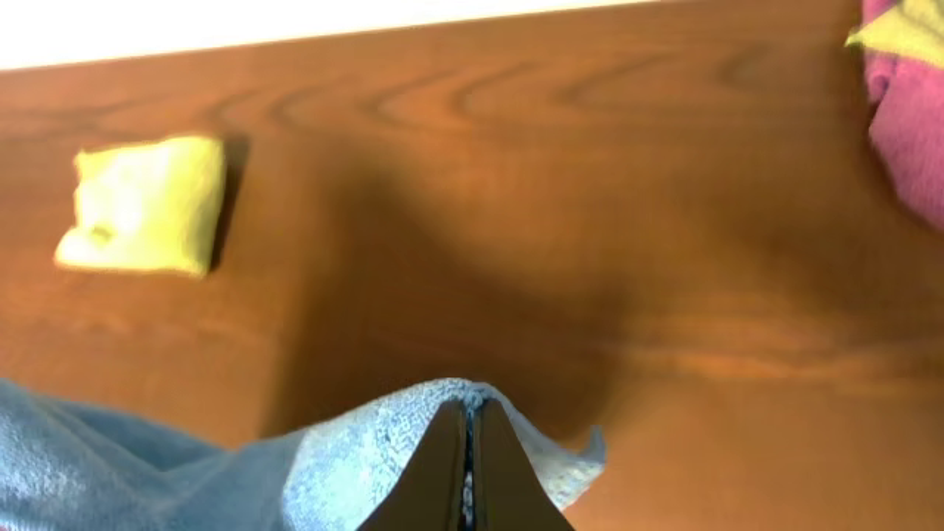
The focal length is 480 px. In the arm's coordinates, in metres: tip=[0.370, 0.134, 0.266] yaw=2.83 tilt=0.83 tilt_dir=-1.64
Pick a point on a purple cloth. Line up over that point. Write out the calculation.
Purple cloth: pixel (903, 80)
Where the gripper would land: (567, 446)
Error right in the image ~ 0.256 m
Error up in the image ~ 0.245 m
Image right, in the arm's axes = (cos(yaw), sin(yaw)) = (cos(2.83), sin(2.83)) = (-0.952, 0.307)
Image up, in the arm's axes = (-sin(yaw), cos(yaw)) = (-0.307, -0.952)
Move = error right * image right + error up * image up = 0.256 * (-0.952, 0.307) + 0.245 * (-0.307, -0.952) = (-0.319, -0.155) m
New position = tip + move = (0.370, 0.134) + (-0.319, -0.155) = (0.051, -0.021) m
Distance to move = sqrt((-0.319)**2 + (-0.155)**2) = 0.355 m
Lined up before moving (within 0.02 m)? 0.355 >= 0.02, so no
